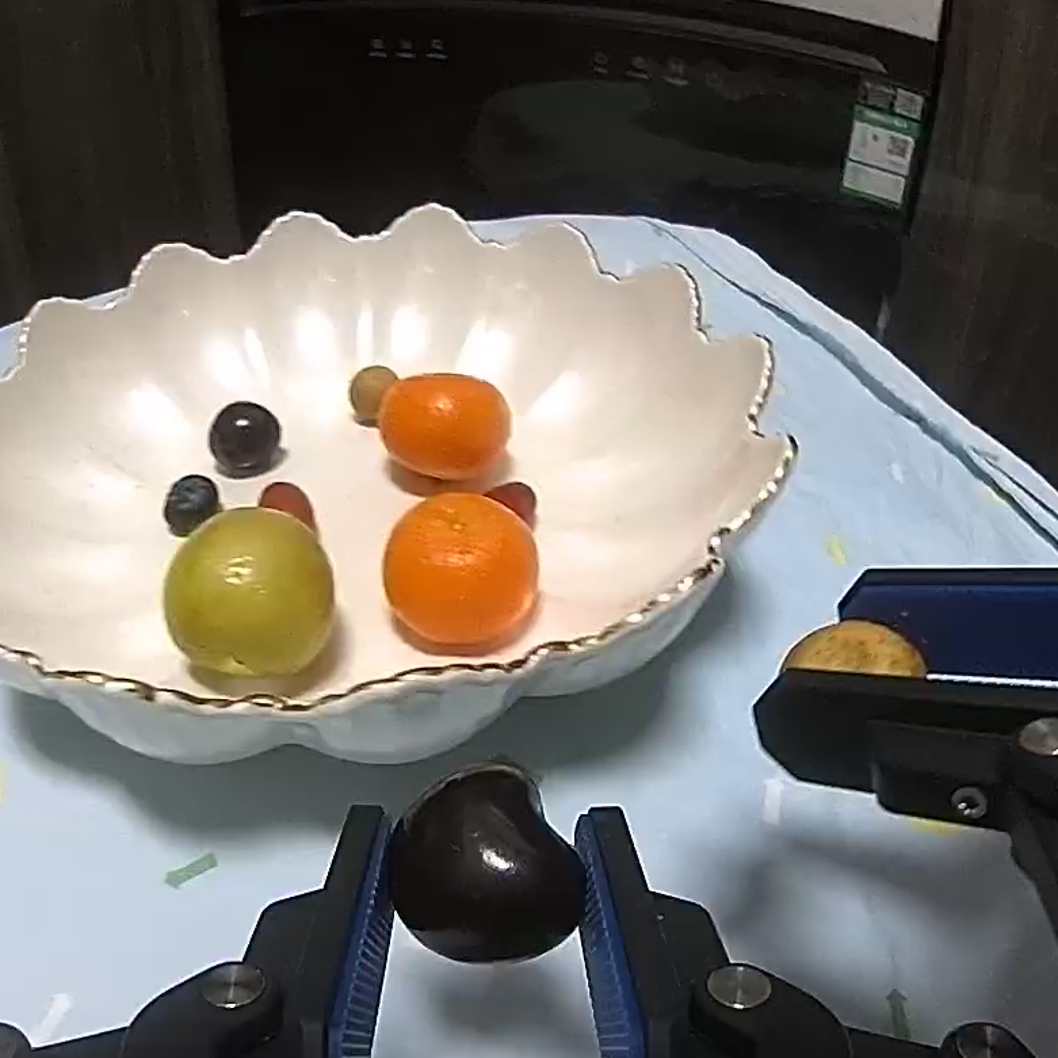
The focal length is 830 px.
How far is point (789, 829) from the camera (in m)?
0.204
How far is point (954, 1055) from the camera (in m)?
0.063
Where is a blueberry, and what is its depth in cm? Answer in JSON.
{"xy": [190, 501], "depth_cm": 27.4}
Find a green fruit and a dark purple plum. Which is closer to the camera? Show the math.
Green fruit: at (251, 594), depth ≈ 20.5 cm
Dark purple plum: at (488, 885), depth ≈ 10.6 cm
Depths: 10.6 < 20.5
Closer: dark purple plum
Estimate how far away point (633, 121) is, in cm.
50.4
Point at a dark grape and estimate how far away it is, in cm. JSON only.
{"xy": [244, 438], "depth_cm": 29.3}
